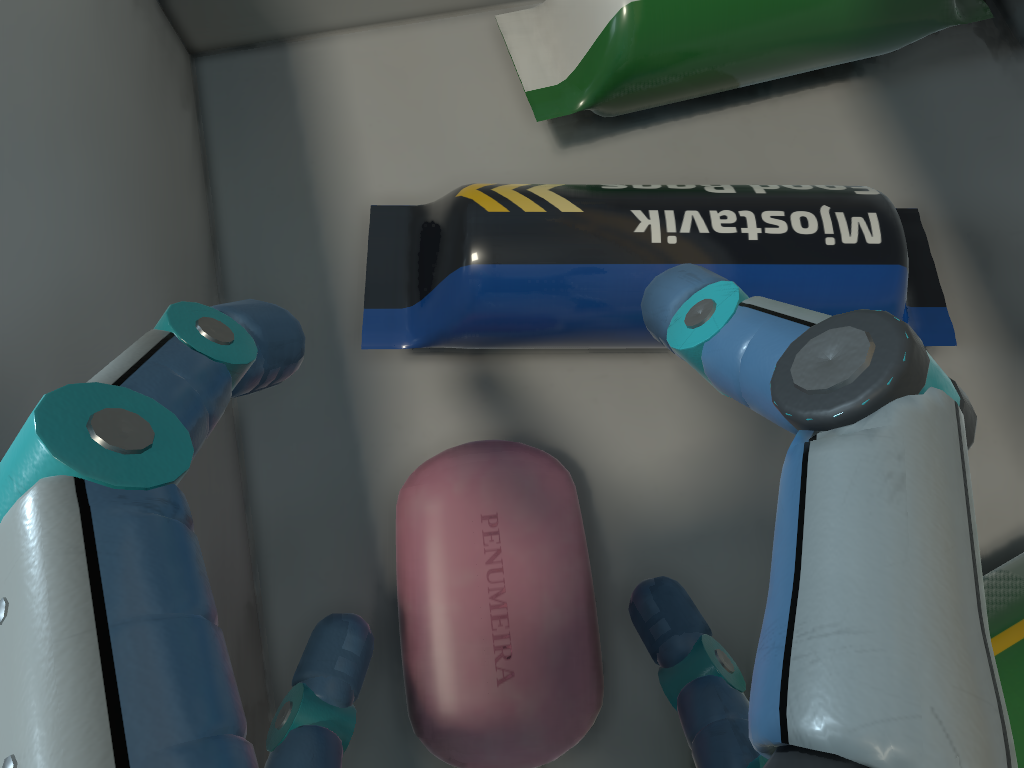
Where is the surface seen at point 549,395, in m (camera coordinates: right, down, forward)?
(0.013, 0.004, 0.197)

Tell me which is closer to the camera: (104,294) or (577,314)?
(104,294)

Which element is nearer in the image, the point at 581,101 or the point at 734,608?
the point at 734,608

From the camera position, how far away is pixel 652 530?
185mm

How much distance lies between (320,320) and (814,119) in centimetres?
21.6

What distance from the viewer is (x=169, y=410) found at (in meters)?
0.066

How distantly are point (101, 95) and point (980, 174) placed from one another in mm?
311

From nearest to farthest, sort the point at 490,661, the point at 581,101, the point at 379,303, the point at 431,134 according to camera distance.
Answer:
1. the point at 490,661
2. the point at 379,303
3. the point at 581,101
4. the point at 431,134

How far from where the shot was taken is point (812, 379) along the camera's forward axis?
0.061 m

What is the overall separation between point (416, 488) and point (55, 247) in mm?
98

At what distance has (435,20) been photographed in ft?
0.793

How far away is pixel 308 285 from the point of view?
8.07 inches

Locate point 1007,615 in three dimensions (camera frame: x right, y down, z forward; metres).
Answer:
(0.127, 0.059, 0.145)

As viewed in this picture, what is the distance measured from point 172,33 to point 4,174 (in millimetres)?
149

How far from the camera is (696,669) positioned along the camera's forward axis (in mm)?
123

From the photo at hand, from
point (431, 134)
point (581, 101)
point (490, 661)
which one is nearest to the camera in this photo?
point (490, 661)

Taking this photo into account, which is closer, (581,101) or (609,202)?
(609,202)

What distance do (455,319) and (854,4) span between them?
0.183 metres

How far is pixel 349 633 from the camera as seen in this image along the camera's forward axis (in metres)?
0.132

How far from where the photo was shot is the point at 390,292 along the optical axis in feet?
0.589

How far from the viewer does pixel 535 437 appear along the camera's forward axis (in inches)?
7.58

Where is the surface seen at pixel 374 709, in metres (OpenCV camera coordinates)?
(-0.041, 0.097, 0.168)

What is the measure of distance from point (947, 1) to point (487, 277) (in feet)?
0.689
